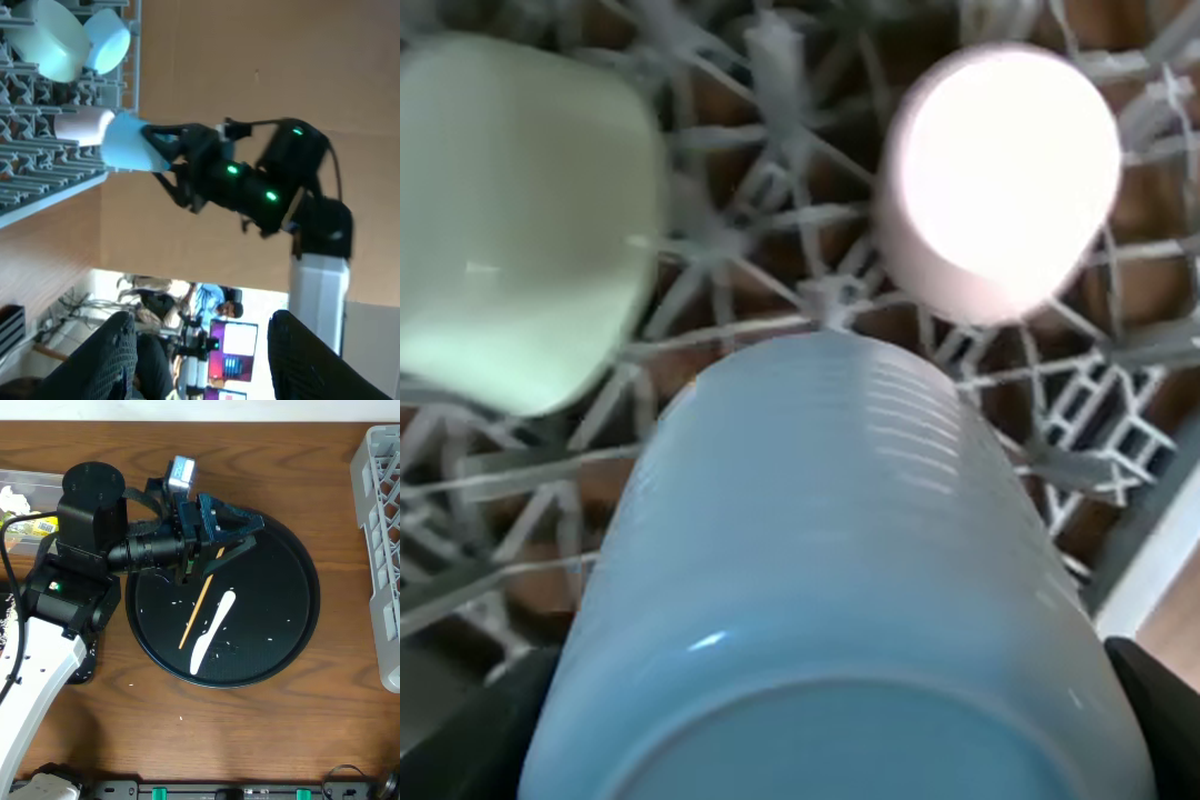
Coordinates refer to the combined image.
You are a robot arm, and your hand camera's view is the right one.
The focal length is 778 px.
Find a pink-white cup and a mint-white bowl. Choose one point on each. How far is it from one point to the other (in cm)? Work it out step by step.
Pink-white cup: pixel (1000, 177), depth: about 19.7 cm
Mint-white bowl: pixel (503, 216), depth: about 20.1 cm
Gap in the image plane: about 12.9 cm
Depth gap = 20.1 - 19.7 = 0.4 cm
Distance = sqrt(gap in the image plane^2 + depth gap^2) = sqrt(12.9^2 + 0.4^2) = 12.9 cm
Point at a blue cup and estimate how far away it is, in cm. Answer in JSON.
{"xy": [838, 595], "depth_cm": 6.8}
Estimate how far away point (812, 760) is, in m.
0.068
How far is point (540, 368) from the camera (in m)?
0.223
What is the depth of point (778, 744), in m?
0.067
